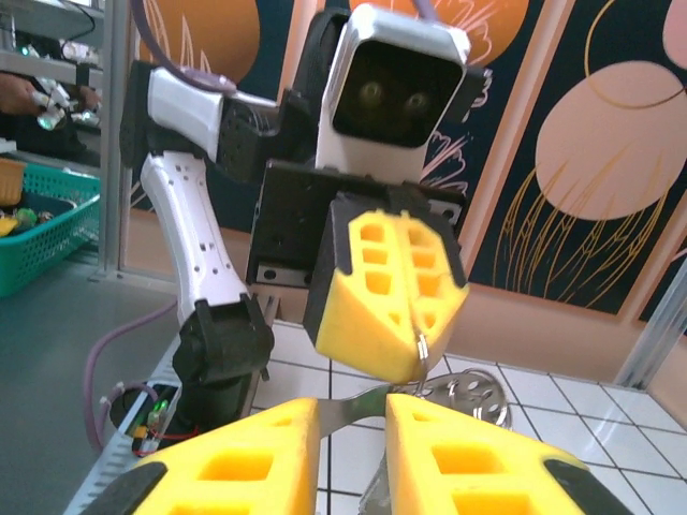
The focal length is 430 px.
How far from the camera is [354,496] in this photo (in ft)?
1.426

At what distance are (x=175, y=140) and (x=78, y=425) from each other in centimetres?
31.6

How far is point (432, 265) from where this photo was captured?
0.160 meters

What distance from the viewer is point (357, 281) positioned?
13.9 cm

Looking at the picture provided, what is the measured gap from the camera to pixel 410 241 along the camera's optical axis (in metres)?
0.169

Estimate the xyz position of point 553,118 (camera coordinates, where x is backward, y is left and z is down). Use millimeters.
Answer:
(-667, -333, -227)

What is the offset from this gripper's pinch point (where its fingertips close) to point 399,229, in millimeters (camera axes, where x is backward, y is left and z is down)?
(-72, -20, -47)

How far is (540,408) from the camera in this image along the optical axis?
2.153 feet

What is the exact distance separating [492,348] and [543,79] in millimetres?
474

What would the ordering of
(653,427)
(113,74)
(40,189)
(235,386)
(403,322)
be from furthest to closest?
(40,189) > (653,427) > (113,74) > (235,386) > (403,322)

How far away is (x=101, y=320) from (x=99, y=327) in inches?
0.74

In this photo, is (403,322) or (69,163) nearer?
(403,322)

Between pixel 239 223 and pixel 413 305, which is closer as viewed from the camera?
pixel 413 305

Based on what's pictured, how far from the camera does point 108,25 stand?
58.4 centimetres

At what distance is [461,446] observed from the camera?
70 millimetres

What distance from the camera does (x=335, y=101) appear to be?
0.165 meters

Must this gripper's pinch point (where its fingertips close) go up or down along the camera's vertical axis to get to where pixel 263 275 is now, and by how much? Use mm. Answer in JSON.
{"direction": "up", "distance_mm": 28}

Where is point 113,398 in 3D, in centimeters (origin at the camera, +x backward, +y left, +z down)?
(-46.5, 25.4, 15.1)

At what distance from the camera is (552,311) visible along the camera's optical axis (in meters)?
0.795

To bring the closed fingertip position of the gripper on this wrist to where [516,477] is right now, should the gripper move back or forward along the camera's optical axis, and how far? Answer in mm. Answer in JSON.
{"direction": "back", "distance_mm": 34}

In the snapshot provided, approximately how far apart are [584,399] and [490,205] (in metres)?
0.363

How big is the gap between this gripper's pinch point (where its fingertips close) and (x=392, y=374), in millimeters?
43

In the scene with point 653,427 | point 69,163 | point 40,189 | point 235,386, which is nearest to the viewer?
point 235,386

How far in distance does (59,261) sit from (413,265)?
0.735 meters

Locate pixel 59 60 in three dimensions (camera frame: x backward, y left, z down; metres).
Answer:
(-0.698, 0.472, -0.335)

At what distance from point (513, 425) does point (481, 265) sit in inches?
10.92

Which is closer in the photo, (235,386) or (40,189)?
(235,386)
